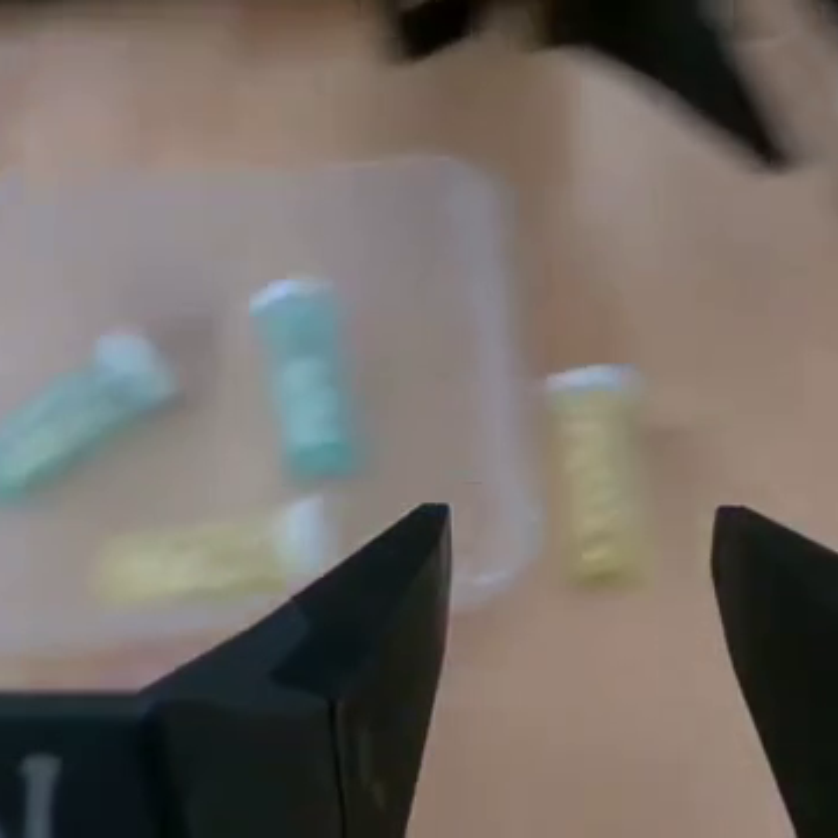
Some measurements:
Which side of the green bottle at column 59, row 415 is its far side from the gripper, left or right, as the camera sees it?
Left

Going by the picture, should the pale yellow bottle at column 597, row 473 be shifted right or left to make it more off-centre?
Right

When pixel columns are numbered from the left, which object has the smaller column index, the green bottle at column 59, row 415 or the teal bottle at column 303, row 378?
The green bottle

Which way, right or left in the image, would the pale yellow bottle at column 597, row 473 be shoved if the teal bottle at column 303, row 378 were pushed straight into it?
Right

